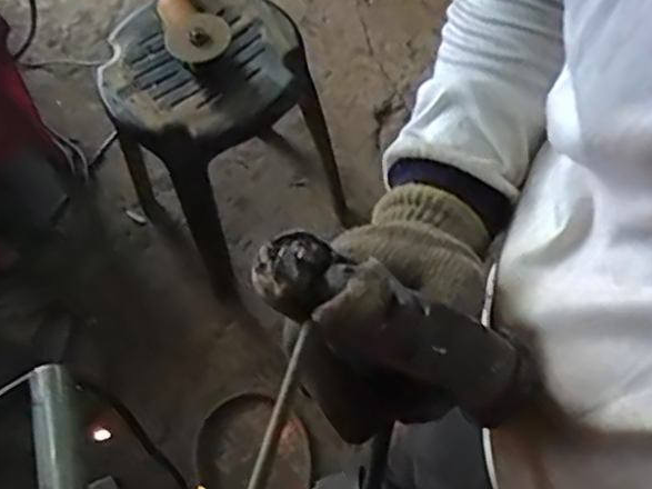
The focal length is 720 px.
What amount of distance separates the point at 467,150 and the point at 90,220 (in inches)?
50.63

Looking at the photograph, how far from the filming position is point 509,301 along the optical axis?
1.122 ft

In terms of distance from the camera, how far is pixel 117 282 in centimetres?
145.8

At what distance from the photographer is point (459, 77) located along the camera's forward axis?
39.8 cm

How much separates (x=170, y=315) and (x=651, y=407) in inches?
48.03

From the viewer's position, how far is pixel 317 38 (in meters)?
1.738

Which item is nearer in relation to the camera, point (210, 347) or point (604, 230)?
point (604, 230)

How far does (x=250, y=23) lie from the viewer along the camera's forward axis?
3.916 feet

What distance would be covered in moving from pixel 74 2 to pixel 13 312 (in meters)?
0.834

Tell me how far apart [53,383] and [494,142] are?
27.0cm

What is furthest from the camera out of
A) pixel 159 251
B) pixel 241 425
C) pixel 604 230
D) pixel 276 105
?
pixel 159 251

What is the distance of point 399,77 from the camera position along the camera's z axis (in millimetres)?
1700

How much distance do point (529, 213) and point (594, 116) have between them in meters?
0.124

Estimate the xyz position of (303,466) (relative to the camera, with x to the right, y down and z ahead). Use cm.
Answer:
(-3.8, 38.2, 123.3)

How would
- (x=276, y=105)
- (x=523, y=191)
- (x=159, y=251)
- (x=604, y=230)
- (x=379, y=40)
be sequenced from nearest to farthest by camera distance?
1. (x=604, y=230)
2. (x=523, y=191)
3. (x=276, y=105)
4. (x=159, y=251)
5. (x=379, y=40)

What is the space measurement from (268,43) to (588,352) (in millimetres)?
991

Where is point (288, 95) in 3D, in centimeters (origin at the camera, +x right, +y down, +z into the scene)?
(-5.8, -23.0, 113.4)

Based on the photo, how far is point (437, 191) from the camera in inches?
14.72

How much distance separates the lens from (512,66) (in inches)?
15.41

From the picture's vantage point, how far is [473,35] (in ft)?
1.331

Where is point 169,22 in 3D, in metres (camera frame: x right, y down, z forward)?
(-0.232, -0.328, 1.099)

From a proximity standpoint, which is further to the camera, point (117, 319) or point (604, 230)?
point (117, 319)

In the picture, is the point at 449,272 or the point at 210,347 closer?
the point at 449,272
